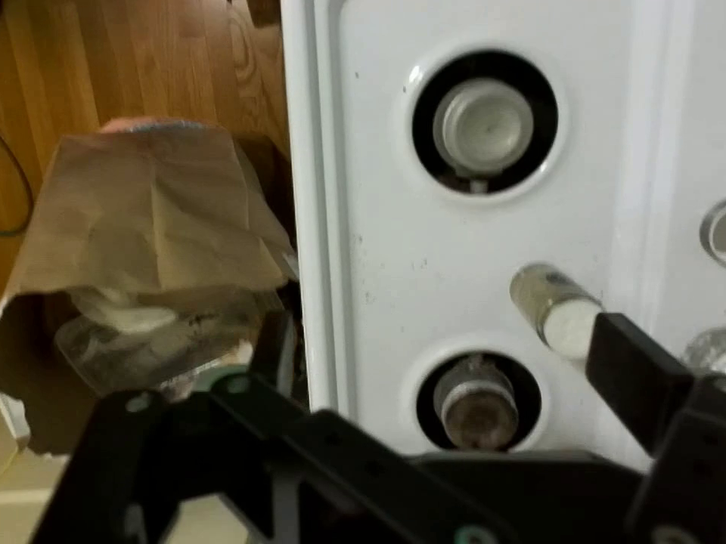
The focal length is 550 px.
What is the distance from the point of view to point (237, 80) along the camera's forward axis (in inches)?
54.68

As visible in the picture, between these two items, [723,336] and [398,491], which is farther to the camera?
[723,336]

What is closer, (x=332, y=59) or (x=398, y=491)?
(x=398, y=491)

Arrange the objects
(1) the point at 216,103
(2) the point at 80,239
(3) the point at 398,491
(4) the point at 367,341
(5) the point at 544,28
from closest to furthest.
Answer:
1. (3) the point at 398,491
2. (5) the point at 544,28
3. (4) the point at 367,341
4. (2) the point at 80,239
5. (1) the point at 216,103

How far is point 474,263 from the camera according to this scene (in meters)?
0.427

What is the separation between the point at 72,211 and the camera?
23.16 inches

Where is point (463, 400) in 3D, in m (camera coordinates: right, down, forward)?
(0.077, 0.099, 0.434)

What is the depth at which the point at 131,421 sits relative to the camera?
10.0 centimetres

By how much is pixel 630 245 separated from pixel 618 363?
0.296 meters

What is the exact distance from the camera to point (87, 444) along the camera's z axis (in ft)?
0.308

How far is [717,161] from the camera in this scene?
38.6 centimetres

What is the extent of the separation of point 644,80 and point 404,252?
0.652ft

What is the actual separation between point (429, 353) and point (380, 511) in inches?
14.93

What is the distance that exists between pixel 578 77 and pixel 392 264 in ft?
0.600

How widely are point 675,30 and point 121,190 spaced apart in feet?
1.822

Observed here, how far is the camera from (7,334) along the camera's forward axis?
49.4 centimetres

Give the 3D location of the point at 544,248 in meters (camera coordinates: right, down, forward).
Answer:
(0.135, -0.017, 0.422)

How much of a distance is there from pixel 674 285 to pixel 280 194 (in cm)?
114.6

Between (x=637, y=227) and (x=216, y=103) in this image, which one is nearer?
(x=637, y=227)

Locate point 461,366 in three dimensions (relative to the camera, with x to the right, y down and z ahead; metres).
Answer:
(0.079, 0.076, 0.450)

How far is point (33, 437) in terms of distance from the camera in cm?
50.5

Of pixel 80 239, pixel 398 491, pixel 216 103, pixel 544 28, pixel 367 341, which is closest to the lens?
pixel 398 491

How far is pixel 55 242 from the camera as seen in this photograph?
1.726 feet
